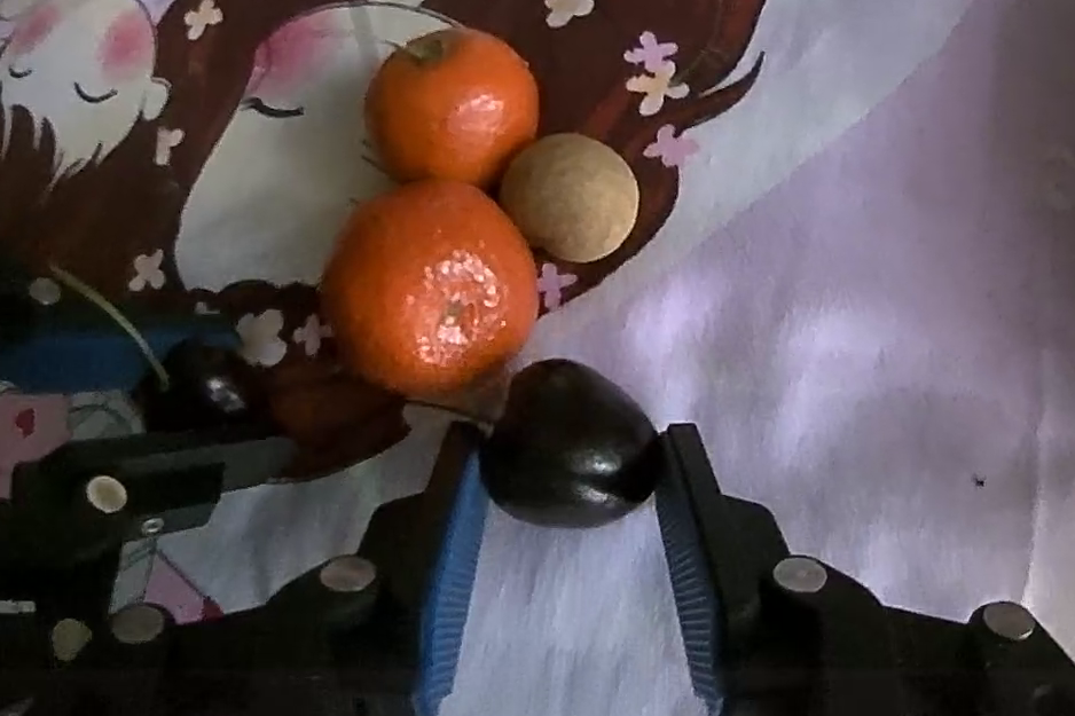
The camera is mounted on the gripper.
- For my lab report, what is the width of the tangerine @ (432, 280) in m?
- 0.040 m
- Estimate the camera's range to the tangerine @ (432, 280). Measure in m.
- 0.120 m
